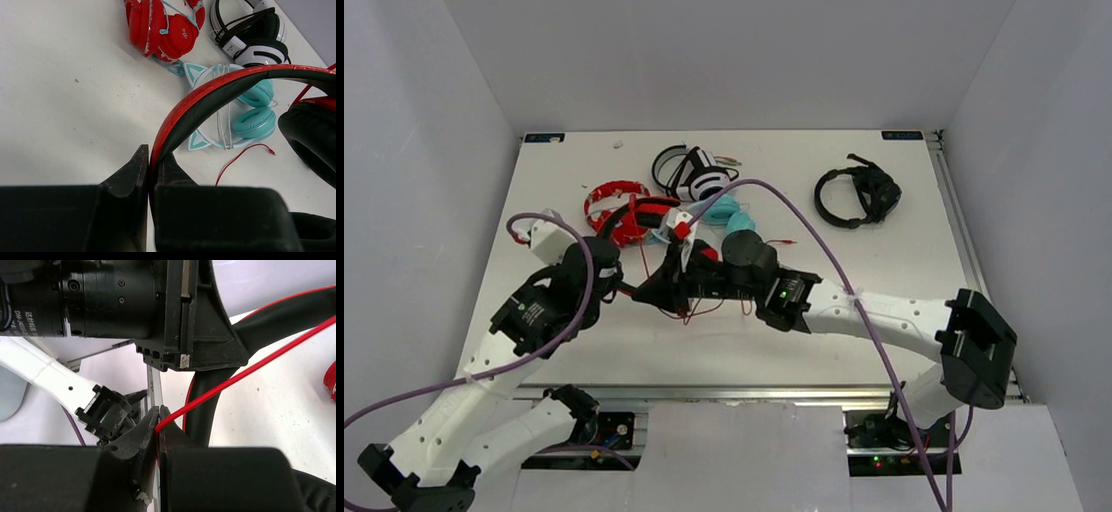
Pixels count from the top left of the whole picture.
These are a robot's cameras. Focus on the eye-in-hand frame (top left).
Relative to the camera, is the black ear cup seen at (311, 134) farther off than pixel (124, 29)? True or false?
false
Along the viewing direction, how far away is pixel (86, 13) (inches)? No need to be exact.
14 inches
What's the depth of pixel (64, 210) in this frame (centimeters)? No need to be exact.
3 centimeters
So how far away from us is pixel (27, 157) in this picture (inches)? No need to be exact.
12 inches
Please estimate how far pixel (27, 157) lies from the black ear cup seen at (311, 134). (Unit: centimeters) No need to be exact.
35 centimeters
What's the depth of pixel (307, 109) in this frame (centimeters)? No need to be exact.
13 centimeters
